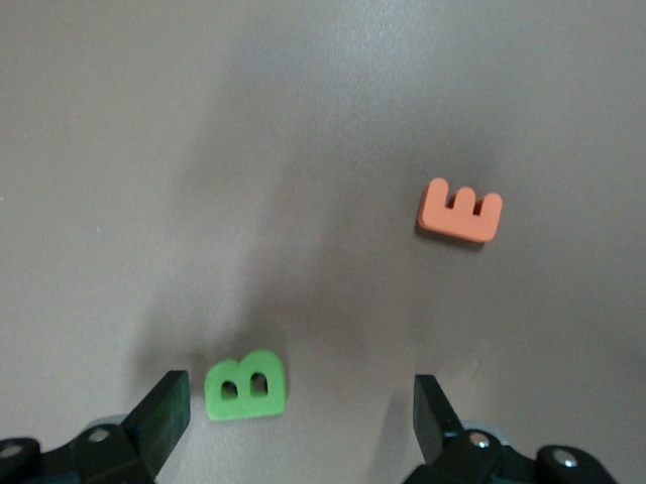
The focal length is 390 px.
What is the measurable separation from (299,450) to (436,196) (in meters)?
0.120

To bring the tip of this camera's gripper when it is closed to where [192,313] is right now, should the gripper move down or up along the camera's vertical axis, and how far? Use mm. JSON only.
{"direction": "up", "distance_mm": 34}

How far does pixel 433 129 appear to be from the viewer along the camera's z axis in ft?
0.559

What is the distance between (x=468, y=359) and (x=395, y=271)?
1.93 inches

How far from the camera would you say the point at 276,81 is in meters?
0.168

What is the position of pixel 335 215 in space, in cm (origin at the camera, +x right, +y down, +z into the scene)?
(0.4, -1.3, 16.7)

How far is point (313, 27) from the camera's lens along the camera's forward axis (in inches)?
6.69

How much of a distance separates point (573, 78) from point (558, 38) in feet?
0.063

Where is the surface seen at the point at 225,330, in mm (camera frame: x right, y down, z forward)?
(-42, 35, 163)

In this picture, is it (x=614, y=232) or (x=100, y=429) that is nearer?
(x=100, y=429)

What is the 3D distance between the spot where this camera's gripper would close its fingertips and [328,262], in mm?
56

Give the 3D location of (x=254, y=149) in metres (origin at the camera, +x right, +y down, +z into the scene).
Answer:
(-0.030, -0.041, 0.167)

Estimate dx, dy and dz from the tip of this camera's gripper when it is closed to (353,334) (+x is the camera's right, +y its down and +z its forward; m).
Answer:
(0.022, -0.025, 0.000)

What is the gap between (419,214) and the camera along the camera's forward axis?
165mm

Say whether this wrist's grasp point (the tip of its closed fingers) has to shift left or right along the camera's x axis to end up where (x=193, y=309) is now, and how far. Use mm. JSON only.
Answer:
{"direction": "left", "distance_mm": 45}

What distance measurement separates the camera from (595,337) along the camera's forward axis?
0.169 metres

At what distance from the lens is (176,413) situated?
5.50 inches

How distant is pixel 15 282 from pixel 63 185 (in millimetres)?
45

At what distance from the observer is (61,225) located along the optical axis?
0.162 meters

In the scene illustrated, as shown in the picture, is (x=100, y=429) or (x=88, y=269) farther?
(x=88, y=269)

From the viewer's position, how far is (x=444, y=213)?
0.161 metres

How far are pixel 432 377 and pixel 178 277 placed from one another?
0.108 m

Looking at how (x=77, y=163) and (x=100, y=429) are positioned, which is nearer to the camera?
(x=100, y=429)

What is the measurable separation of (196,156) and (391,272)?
0.316 ft

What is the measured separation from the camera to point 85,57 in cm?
16.5
